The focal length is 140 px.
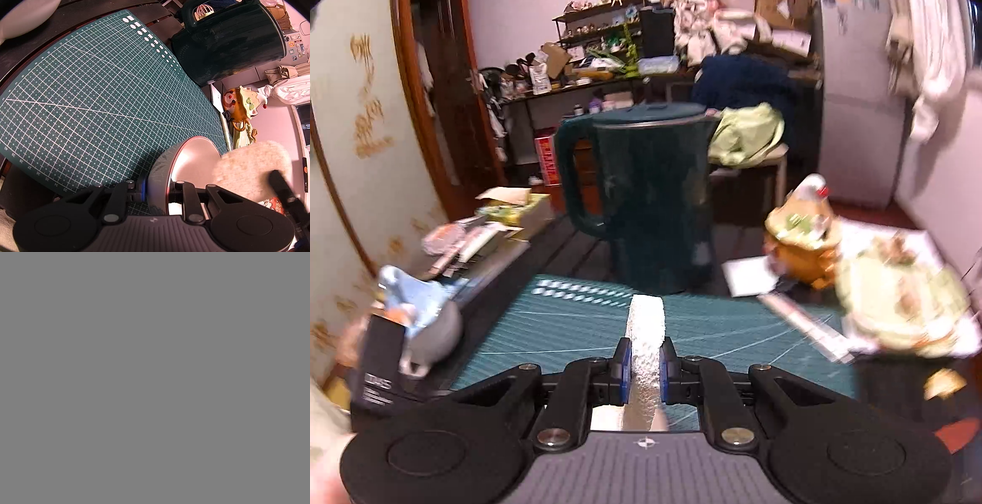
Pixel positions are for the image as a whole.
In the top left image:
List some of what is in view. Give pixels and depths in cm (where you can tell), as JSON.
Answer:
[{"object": "dark green kettle", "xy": [228, 43]}, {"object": "bowl", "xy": [194, 160], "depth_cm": 17.5}, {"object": "round white sponge", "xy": [251, 169]}, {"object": "green cutting mat", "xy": [96, 96], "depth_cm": 12.6}]

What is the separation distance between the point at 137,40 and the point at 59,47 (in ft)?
0.363

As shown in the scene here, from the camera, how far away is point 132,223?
53 mm

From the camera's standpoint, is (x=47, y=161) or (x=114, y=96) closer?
(x=47, y=161)

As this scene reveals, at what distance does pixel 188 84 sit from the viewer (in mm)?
238

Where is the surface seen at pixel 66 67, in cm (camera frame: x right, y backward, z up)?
(-8.4, -10.5, 6.7)

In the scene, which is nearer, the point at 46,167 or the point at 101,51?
the point at 46,167

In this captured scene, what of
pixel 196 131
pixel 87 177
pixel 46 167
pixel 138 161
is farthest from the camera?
pixel 196 131

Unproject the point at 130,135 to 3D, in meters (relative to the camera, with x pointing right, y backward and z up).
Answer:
(-0.026, -0.147, 0.004)

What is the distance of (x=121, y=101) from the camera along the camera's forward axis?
0.471 feet

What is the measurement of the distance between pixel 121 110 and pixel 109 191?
8.4cm

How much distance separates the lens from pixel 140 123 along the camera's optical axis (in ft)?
0.514

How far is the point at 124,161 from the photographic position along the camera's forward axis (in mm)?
139

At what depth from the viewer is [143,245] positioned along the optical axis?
4.1 centimetres

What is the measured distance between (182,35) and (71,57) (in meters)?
0.215

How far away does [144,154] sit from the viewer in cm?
15.6

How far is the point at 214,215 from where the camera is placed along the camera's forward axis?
0.068 meters

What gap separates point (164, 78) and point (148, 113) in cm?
6.8
